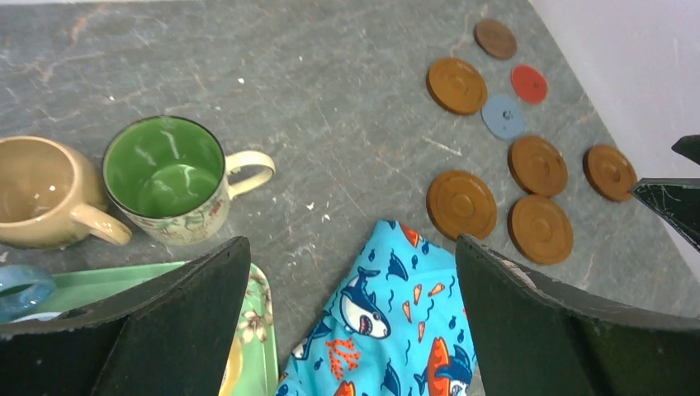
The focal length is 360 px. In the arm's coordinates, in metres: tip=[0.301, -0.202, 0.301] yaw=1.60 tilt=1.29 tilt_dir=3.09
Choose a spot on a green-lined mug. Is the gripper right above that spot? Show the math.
Green-lined mug: at (168, 167)
Where the gripper would land: (285, 309)
Gap right in the picture ≈ -0.142 m
Gap up in the picture ≈ 0.146 m
Picture right, in the arm's axes = (cos(yaw), sin(yaw)) = (cos(1.60), sin(1.60)) = (-0.029, 1.000)
Picture up, in the arm's axes = (-sin(yaw), cos(yaw)) = (-1.000, -0.029)
Move = gap right × picture right + gap up × picture up = -0.142 × (-0.029, 1.000) + 0.146 × (-1.000, -0.029) = (-0.142, -0.146) m
Target = tip + move = (0.301, -0.202) + (-0.142, -0.146) = (0.159, -0.348) m
Length of the move = √((-0.142)² + (-0.146)²) = 0.204 m
Lined up (within 0.02 m)? 0.204 ≥ 0.02, so no
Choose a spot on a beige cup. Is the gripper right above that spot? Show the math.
Beige cup: at (52, 193)
Where the gripper would land: (285, 309)
Gap right in the picture ≈ -0.252 m
Gap up in the picture ≈ 0.110 m
Picture right, in the arm's axes = (cos(yaw), sin(yaw)) = (cos(1.60), sin(1.60)) = (-0.029, 1.000)
Picture up, in the arm's axes = (-sin(yaw), cos(yaw)) = (-1.000, -0.029)
Move = gap right × picture right + gap up × picture up = -0.252 × (-0.029, 1.000) + 0.110 × (-1.000, -0.029) = (-0.103, -0.255) m
Target = tip + move = (0.301, -0.202) + (-0.103, -0.255) = (0.198, -0.457) m
Length of the move = √((-0.103)² + (-0.255)²) = 0.275 m
Lined up (within 0.02 m)? 0.275 ≥ 0.02, so no
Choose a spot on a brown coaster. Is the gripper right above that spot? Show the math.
Brown coaster: at (460, 202)
Where the gripper would land: (285, 309)
Gap right in the picture ≈ 0.238 m
Gap up in the picture ≈ 0.153 m
Picture right, in the arm's axes = (cos(yaw), sin(yaw)) = (cos(1.60), sin(1.60)) = (-0.029, 1.000)
Picture up, in the arm's axes = (-sin(yaw), cos(yaw)) = (-1.000, -0.029)
Move = gap right × picture right + gap up × picture up = 0.238 × (-0.029, 1.000) + 0.153 × (-1.000, -0.029) = (-0.160, 0.234) m
Target = tip + move = (0.301, -0.202) + (-0.160, 0.234) = (0.141, 0.032) m
Length of the move = √((-0.160)² + 0.234²) = 0.283 m
Lined up (within 0.02 m)? 0.283 ≥ 0.02, so no
